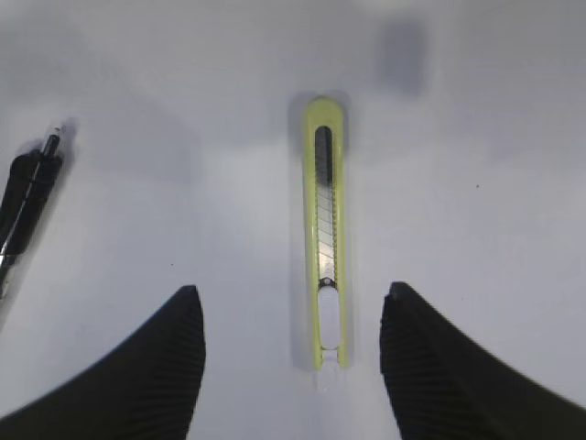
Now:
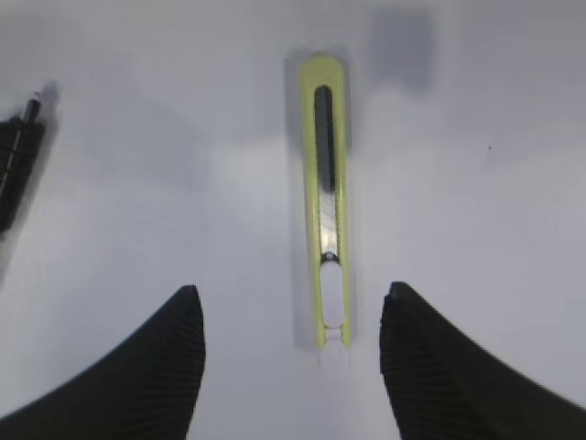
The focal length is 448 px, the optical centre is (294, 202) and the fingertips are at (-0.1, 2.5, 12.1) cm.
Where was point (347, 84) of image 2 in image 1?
[346, 124]
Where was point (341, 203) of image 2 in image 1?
[339, 230]
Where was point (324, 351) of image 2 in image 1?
[321, 371]
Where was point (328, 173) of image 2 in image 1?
[326, 205]
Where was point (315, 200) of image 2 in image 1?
[314, 229]
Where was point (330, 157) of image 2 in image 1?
[329, 189]
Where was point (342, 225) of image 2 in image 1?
[340, 251]
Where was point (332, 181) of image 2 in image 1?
[331, 212]
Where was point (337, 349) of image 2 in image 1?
[333, 370]
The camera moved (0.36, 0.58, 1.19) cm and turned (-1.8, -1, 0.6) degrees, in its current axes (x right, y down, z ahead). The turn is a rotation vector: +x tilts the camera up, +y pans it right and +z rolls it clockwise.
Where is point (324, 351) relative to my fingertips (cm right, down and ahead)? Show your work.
Same point in image 1: (321, 371)
Lens distortion: small
Without the rotation = (321, 371) rotated by (1.8, 1, -0.6) degrees = (330, 355)
Disparity in x = 330 - 324 = 6 px, too small to triangulate
Estimated depth ~ 19.0 cm
Right of the camera = (x - centre x) * depth / focal length = (324 - 294) * 19.0 / 448 = 1.3 cm
Down from the camera = (y - centre y) * depth / focal length = (351 - 202) * 19.0 / 448 = 6.3 cm
Offset = (right, down, depth) - fingertips = (1.3, 6.3, 19.0) - (-0.1, 2.5, 12.1) = (1.4, 3.8, 6.9) cm
Between the fingers? no
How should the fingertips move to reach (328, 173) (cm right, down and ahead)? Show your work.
Same point in image 1: (326, 205)
Lens distortion: small, but the shift is too small to rely on once the turn is undone
Estimated depth ~ 16.6 cm
Right of the camera = (x - centre x) * depth / focal length = (328 - 294) * 16.6 / 448 = 1.3 cm
Down from the camera = (y - centre y) * depth / focal length = (173 - 202) * 16.6 / 448 = -1.1 cm
Offset = (right, down, depth) - fingertips = (1.3, -1.1, 16.6) - (-0.1, 2.5, 12.1) = (1.4, -3.6, 4.5) cm
Between the fingers? no
